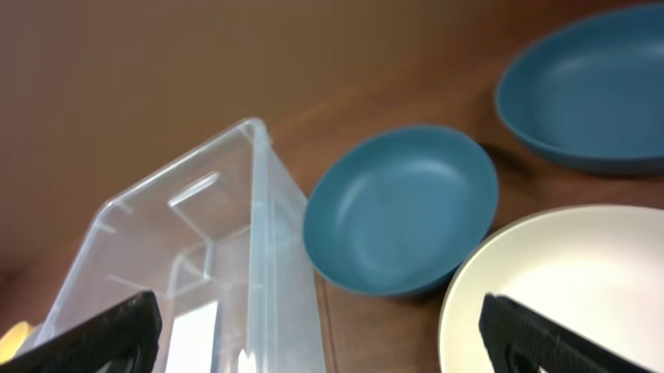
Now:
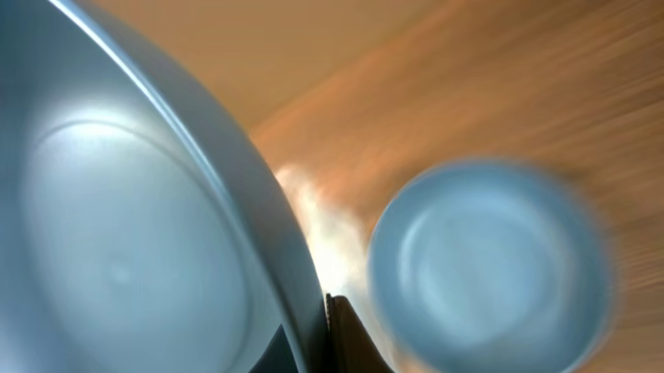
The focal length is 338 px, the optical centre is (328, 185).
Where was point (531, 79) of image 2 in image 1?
[451, 94]
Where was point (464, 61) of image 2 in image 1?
[405, 90]
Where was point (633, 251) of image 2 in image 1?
[519, 195]
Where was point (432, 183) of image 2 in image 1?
[365, 158]
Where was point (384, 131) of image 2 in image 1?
[339, 138]
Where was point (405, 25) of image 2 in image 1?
[367, 74]
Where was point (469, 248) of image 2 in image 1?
[392, 211]
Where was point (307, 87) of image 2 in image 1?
[287, 118]
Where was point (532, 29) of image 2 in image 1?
[454, 67]
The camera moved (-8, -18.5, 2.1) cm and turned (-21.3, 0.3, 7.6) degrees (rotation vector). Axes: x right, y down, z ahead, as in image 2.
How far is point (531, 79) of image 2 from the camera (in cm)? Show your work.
Same point in image 1: (451, 94)
Lens distortion: small
Corrected for the turn = (451, 94) rotated by (21.3, -0.3, -7.6) degrees = (449, -84)
Parallax in y = -84 − 79 = -163 px
Pixels from centre = -84 − 185 = -269 px
Depth = (focal length × move down − pixels from centre × move ahead) / parallax = (338 × (-18.5) − (-269) × 2.1) / (-163) = (-6253 − (-564.9)) / (-163) = -5688.1 / (-163) = 34.9 cm
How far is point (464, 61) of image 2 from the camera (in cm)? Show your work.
Same point in image 1: (405, 90)
Lens distortion: small
Corrected for the turn = (405, 90) rotated by (21.3, -0.3, -7.6) degrees = (394, -82)
Parallax in y = -82 − 61 = -143 px
Pixels from centre = -82 − 185 = -267 px
Depth = (focal length × move down − pixels from centre × move ahead) / parallax = (338 × (-18.5) − (-267) × 2.1) / (-143) = (-6253 − (-560.7)) / (-143) = -5692.3 / (-143) = 39.8 cm
